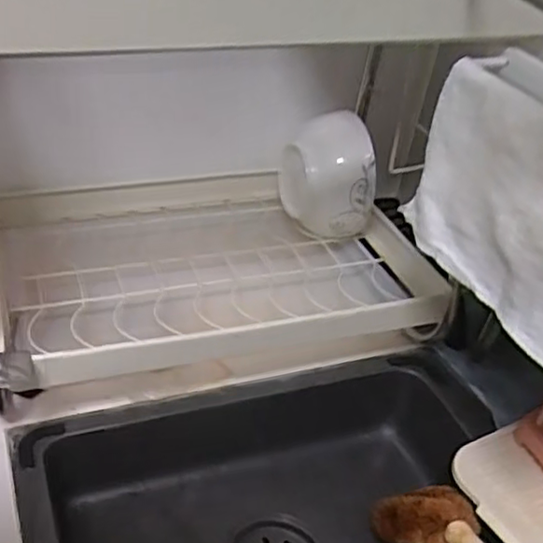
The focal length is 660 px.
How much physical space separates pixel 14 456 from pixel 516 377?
43.2 cm

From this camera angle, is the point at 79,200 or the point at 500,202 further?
the point at 79,200

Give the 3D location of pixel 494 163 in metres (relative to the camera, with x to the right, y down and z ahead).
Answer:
(0.131, -0.062, 0.418)

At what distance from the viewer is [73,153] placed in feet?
2.340

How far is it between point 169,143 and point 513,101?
437 millimetres

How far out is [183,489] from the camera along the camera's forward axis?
57.1 cm

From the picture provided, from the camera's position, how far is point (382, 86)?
656 mm

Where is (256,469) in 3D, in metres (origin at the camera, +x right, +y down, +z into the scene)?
(-0.014, 0.185, 0.598)

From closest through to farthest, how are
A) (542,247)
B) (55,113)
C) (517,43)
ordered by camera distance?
(542,247) → (517,43) → (55,113)

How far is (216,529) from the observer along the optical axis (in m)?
0.557

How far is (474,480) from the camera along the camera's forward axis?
526 millimetres

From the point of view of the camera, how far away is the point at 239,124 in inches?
29.29

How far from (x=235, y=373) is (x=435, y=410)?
215 mm

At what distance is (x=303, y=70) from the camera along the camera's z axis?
65.0 centimetres

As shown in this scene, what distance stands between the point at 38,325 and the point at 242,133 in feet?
1.087

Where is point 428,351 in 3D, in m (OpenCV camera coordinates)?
(0.152, 0.079, 0.656)

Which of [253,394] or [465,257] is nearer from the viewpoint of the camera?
[465,257]

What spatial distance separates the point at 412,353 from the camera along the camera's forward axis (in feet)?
2.128

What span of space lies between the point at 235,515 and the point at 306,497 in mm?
69

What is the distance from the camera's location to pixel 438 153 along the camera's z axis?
0.452m

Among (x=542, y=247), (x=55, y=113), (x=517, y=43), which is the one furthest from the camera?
(x=55, y=113)

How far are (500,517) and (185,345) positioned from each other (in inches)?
10.80

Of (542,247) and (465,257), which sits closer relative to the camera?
(542,247)
